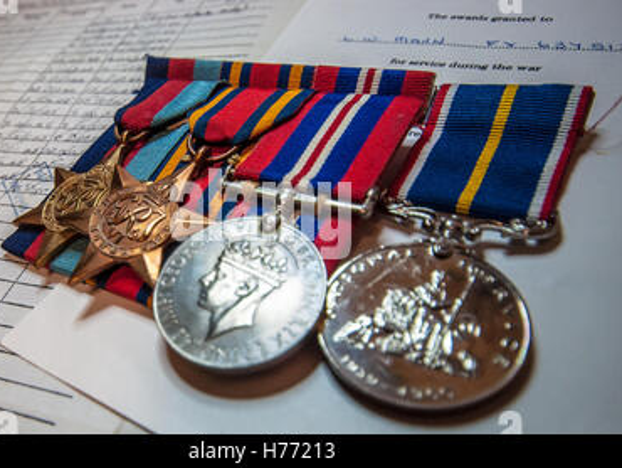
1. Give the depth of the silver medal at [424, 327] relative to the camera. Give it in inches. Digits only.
4
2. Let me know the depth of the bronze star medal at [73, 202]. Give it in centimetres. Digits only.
14
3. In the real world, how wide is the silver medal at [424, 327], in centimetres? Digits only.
4
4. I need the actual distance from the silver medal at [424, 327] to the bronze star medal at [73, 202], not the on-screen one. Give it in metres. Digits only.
0.09
